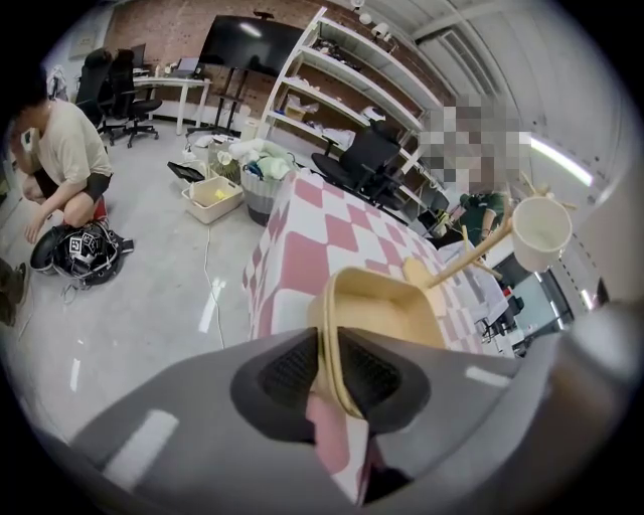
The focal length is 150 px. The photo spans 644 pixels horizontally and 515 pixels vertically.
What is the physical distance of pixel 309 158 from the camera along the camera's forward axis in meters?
2.102

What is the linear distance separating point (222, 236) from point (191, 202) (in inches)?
11.28

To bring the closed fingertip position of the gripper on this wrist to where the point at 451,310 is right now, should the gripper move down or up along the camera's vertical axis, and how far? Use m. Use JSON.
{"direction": "down", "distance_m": 0.092}

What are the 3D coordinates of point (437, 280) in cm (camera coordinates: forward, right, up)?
(28.1, 24.2, -5.1)

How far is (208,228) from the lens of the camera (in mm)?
800

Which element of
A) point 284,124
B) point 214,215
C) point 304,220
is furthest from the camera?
point 284,124

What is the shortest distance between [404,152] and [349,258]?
229.3 centimetres

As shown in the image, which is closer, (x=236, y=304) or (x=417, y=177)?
(x=236, y=304)

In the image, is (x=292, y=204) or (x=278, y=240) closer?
(x=278, y=240)

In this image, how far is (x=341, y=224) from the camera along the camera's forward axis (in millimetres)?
286

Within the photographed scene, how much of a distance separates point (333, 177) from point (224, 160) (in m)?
0.883

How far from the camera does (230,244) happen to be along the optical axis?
822 millimetres

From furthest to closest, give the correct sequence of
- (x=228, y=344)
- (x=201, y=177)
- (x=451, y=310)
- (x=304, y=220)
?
(x=201, y=177), (x=228, y=344), (x=451, y=310), (x=304, y=220)

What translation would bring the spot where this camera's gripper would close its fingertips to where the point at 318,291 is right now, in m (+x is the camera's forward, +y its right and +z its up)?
(0.056, -0.015, 0.015)

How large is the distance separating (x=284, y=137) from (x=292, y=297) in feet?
8.670

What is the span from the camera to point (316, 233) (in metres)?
0.227

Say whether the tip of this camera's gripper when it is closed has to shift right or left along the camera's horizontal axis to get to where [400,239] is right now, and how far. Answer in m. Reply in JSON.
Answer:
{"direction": "right", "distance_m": 0.210}

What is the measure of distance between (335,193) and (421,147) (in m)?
2.225

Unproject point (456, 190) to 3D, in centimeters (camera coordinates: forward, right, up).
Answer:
(211.3, 238.8, 120.2)

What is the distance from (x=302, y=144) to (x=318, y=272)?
8.461ft

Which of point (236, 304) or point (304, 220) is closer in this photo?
point (304, 220)

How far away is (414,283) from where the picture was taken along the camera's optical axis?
0.277 metres

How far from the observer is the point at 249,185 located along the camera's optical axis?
0.765 m

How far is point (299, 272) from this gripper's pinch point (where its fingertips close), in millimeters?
78

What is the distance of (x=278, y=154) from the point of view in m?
0.749

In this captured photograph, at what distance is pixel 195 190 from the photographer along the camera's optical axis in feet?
2.432

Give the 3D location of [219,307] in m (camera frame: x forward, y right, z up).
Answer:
(0.603, -0.489, -0.237)
